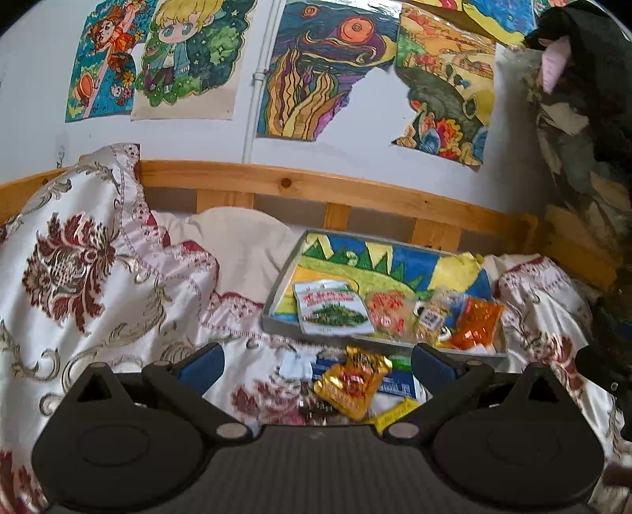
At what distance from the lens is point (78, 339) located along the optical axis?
0.238 m

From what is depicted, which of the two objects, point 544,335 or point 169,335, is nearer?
point 169,335

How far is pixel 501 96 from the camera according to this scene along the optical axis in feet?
1.646

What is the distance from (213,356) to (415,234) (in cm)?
53.1

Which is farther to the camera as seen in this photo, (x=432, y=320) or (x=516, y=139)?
(x=516, y=139)

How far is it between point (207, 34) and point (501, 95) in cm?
68.5

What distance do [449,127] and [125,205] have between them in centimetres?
66.1

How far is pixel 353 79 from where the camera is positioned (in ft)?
1.642

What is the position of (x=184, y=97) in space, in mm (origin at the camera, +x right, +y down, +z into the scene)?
(-283, -375, 489)

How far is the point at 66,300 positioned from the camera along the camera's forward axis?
236 mm

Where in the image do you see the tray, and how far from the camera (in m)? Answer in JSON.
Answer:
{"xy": [283, 283], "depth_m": 0.453}

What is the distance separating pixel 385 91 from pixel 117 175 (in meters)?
0.534

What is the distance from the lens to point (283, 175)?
1.700 ft

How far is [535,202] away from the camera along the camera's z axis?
0.605m

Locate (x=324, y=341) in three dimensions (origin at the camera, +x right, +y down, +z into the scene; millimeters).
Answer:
(8, 85, 370)

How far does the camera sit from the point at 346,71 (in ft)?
1.617

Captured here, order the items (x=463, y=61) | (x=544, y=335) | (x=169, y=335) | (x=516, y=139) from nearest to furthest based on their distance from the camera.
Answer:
(x=169, y=335), (x=544, y=335), (x=463, y=61), (x=516, y=139)

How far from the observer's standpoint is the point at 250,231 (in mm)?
519

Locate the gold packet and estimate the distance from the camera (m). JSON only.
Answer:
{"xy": [352, 386], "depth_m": 0.306}
